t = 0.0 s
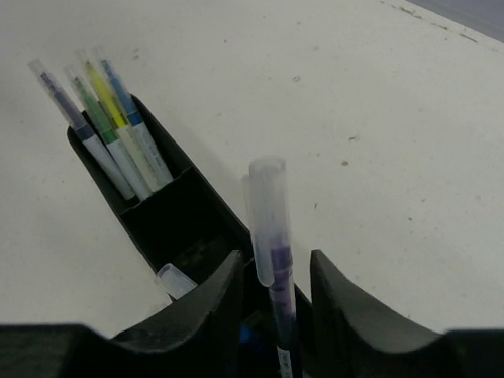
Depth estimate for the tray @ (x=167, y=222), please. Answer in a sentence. The camera depth at the tray @ (x=167, y=222) is 9.9 inches.
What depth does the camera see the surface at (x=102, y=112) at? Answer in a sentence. The distance from the camera to the surface at (x=102, y=112) is 10.5 inches.
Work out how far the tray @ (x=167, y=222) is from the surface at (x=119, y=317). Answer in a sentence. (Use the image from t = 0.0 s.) A string stretched from the tray @ (x=167, y=222) to the surface at (x=119, y=317) would measure 3.8 inches.
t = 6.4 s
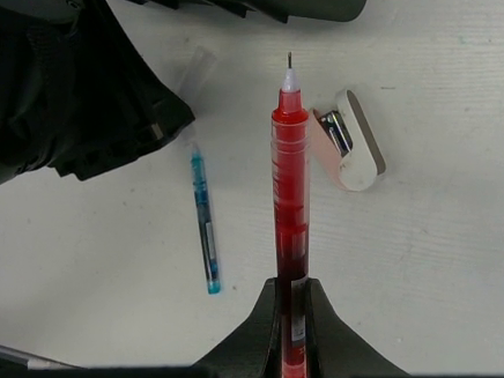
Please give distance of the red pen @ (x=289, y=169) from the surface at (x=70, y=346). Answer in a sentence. The segment joining the red pen @ (x=289, y=169) and the surface at (x=70, y=346) has a length of 17.2 inches.
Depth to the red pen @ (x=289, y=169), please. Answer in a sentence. The estimated depth of the red pen @ (x=289, y=169) from the camera is 4.4 inches.
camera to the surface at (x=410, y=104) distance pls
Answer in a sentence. The surface at (x=410, y=104) sits 11.6 inches from the camera.
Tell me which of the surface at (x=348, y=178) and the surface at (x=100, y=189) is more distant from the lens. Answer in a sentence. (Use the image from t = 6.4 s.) Of the pair the surface at (x=348, y=178) and the surface at (x=100, y=189), the one farther out is the surface at (x=100, y=189).
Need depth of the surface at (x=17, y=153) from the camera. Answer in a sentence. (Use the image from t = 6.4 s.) In camera coordinates, the surface at (x=17, y=153) has a depth of 8.6 inches.
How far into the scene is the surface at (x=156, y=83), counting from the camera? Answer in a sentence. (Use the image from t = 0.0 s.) The surface at (x=156, y=83) sits 16.4 inches from the camera.
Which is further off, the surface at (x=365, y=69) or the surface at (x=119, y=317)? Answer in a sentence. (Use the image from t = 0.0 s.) Of the two, the surface at (x=365, y=69) and the surface at (x=119, y=317), the farther is the surface at (x=365, y=69).
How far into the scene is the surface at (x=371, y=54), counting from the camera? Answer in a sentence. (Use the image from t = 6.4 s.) In camera coordinates, the surface at (x=371, y=54) has a depth of 11.8 inches.
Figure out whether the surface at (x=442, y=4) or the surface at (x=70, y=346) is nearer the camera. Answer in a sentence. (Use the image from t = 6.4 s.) Of the surface at (x=70, y=346) and the surface at (x=442, y=4), the one in front from the camera's view is the surface at (x=442, y=4).
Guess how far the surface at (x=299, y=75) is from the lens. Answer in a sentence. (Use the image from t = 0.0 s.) In camera coordinates, the surface at (x=299, y=75) has a depth of 15.4 inches.
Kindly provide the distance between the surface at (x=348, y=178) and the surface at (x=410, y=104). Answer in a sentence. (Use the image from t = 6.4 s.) Going straight from the surface at (x=348, y=178) to the surface at (x=410, y=104) covers 2.5 inches.
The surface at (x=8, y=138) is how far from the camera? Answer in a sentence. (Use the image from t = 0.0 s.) The camera sees the surface at (x=8, y=138) at a depth of 16.1 inches.
